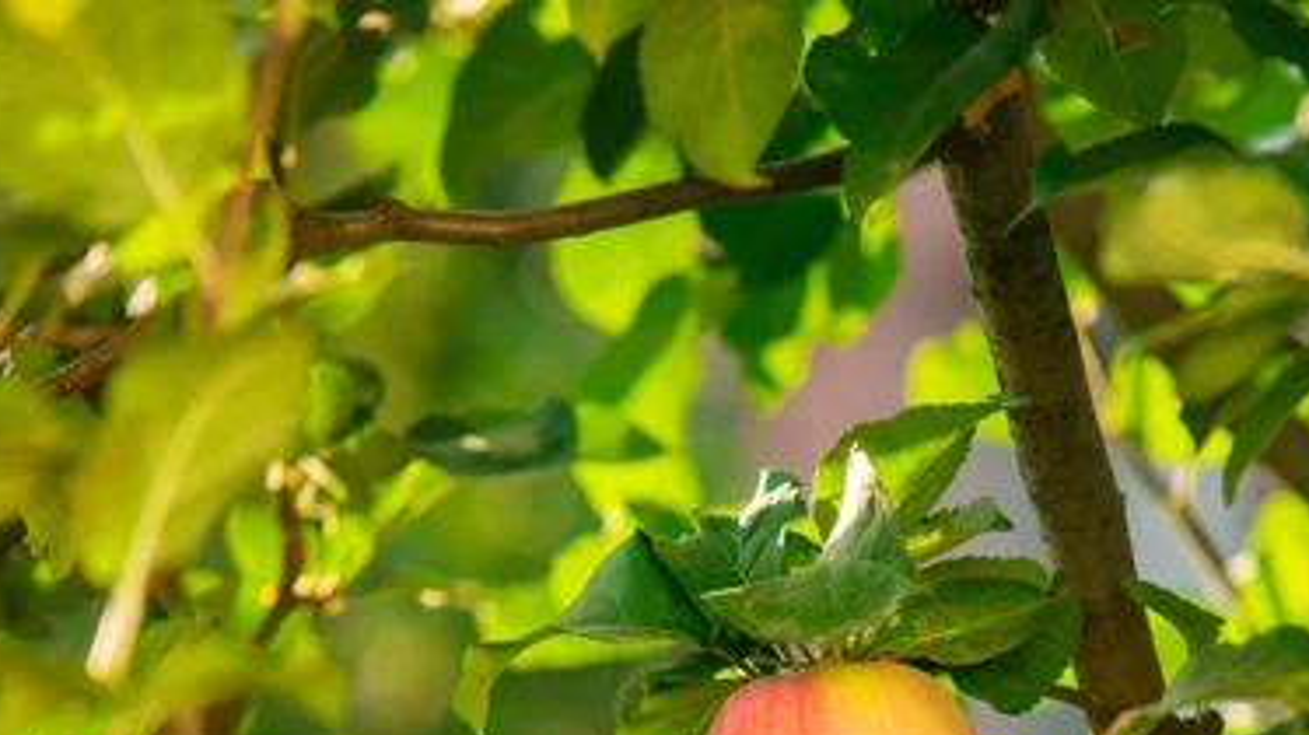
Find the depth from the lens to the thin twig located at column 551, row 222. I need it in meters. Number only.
1.02
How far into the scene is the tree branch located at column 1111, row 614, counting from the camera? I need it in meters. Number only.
1.05
